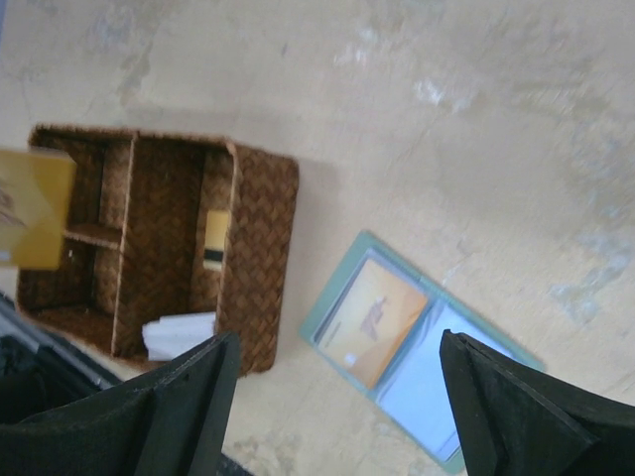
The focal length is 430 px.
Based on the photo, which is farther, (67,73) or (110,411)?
(67,73)

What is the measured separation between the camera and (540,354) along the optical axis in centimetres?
27.1

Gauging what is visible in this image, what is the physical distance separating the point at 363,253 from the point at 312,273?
2.01 inches

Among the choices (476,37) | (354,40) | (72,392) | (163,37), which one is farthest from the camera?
(72,392)

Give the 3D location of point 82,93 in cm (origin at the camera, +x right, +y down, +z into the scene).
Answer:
(-27.3, -16.9, 52.0)

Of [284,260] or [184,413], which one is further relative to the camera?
[284,260]

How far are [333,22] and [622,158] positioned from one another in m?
0.237

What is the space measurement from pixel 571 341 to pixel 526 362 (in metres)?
0.032

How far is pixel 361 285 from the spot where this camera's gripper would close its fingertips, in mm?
184

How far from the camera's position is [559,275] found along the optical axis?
26.6cm

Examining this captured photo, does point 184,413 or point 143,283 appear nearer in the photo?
point 184,413

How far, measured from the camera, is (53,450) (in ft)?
0.183

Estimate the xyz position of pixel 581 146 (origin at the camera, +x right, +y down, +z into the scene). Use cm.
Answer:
(16.7, -5.8, 26.0)

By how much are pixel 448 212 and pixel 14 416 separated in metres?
0.520

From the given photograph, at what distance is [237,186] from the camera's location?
0.987 feet

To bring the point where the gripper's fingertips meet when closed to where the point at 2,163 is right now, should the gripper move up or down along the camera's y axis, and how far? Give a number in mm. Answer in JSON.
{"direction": "up", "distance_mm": 73}

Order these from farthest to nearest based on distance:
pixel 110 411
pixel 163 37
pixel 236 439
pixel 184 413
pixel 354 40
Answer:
1. pixel 163 37
2. pixel 236 439
3. pixel 354 40
4. pixel 184 413
5. pixel 110 411

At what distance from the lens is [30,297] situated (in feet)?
1.462

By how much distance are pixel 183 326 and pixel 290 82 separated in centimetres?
22.2

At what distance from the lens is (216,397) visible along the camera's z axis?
0.124 meters

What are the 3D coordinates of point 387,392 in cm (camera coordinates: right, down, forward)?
(5.2, 11.4, 31.5)

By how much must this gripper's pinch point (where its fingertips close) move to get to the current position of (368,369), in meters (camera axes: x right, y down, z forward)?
(0.031, 0.062, 0.176)

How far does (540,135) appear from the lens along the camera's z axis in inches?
10.72

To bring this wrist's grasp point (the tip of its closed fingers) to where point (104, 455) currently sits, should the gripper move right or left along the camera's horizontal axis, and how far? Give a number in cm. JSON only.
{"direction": "left", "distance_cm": 4.0}

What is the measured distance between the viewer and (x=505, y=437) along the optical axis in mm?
90

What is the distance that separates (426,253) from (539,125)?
114 millimetres

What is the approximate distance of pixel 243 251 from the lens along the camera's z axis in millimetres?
316
